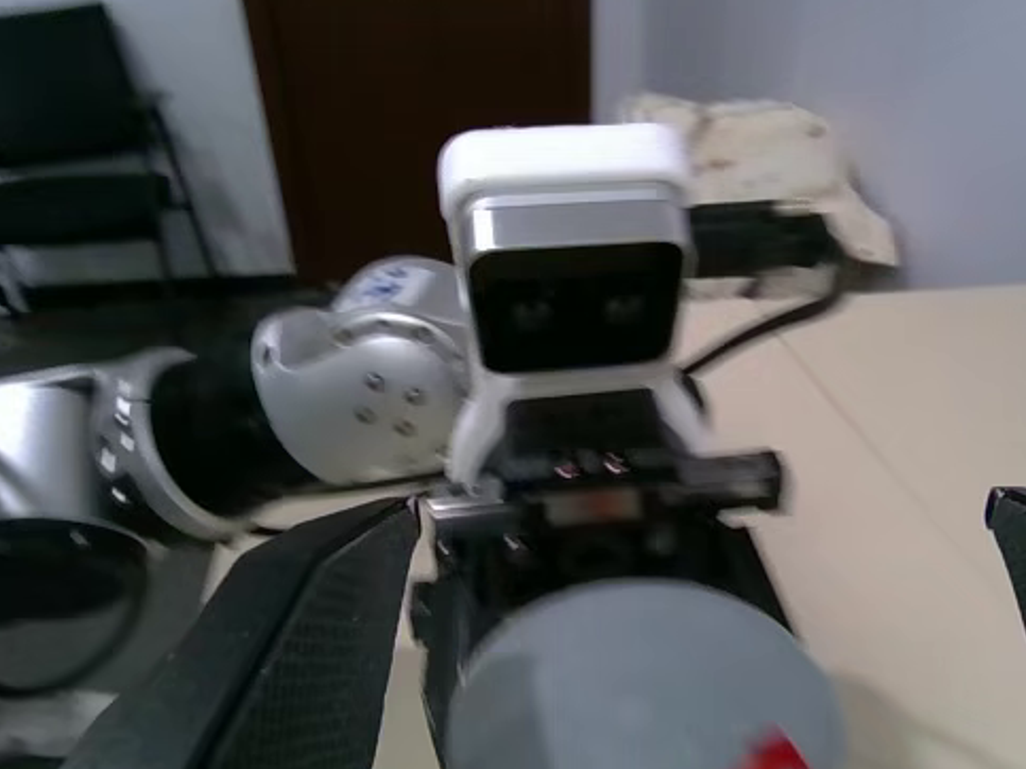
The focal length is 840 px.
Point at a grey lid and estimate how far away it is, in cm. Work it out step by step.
Pixel: (625, 697)
Edge pixels: (449, 744), (842, 744)
Size in pixels = 842 - 449 = 393 px
Physical size ~ 4.6 cm
Distance = focal length * physical size / size in pixels = 840 * 4.6 / 393 = 9.8 cm
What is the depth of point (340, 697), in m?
0.08
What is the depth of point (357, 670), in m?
0.08
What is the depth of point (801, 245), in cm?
18.5
